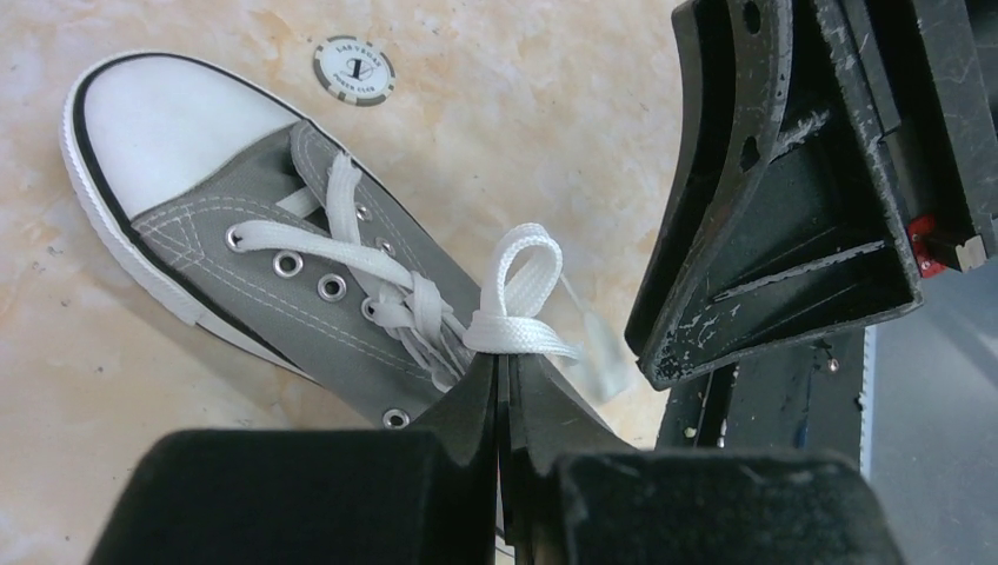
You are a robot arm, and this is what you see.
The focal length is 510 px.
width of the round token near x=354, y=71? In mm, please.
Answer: 39 millimeters
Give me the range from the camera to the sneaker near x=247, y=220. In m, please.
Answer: 0.163 meters
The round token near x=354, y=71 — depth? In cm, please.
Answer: 25.3 centimeters
